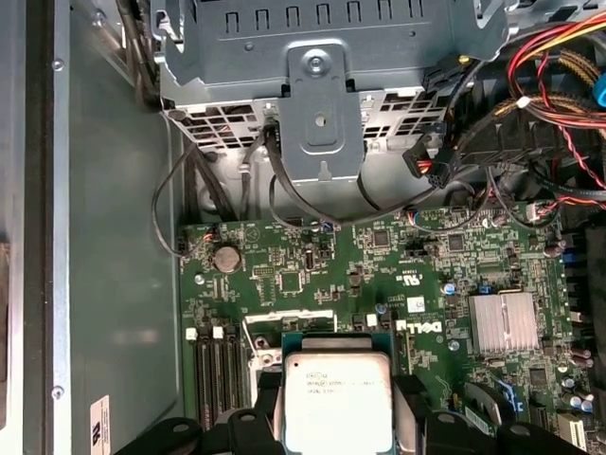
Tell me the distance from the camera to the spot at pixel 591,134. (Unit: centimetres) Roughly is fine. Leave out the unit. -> 22
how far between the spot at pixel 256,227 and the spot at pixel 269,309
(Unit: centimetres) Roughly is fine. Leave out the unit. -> 7
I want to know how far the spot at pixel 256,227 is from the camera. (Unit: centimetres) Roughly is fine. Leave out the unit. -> 30
